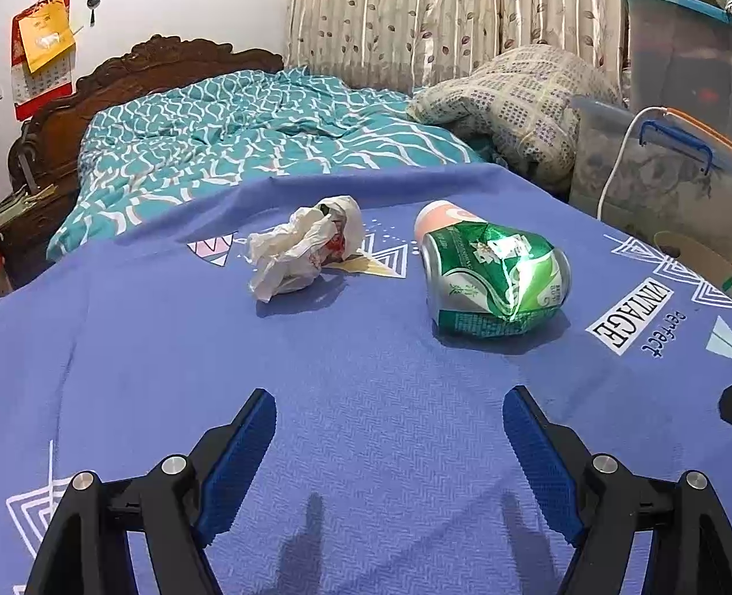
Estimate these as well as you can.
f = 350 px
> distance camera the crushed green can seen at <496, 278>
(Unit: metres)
Somewhere near 0.219 metres.
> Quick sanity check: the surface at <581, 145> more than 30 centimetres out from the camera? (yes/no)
yes
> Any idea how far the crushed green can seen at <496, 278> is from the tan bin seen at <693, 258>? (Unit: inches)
That's roughly 21.7 inches.
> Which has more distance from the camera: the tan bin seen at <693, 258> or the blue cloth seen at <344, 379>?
I'd go with the tan bin.
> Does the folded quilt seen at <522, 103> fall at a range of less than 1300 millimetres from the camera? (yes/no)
yes
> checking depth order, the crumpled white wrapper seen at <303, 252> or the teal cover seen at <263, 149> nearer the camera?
The crumpled white wrapper is in front.
